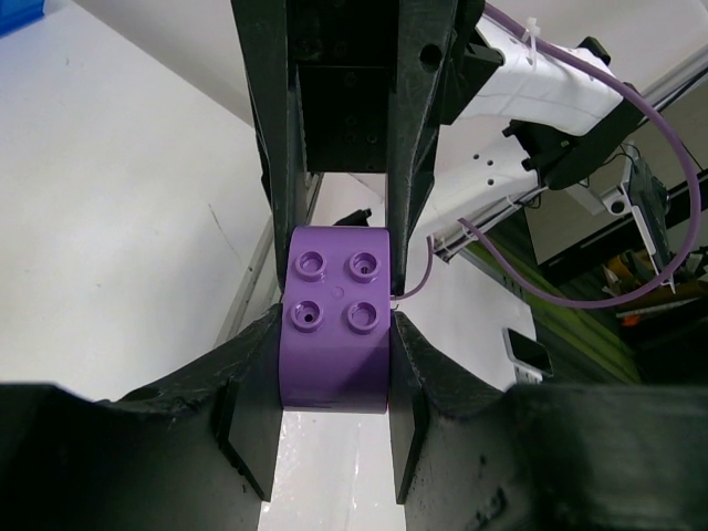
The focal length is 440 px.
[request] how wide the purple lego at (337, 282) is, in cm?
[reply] about 3.2 cm
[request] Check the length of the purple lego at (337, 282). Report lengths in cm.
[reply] about 5.7 cm
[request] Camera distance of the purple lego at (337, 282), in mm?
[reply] about 133 mm
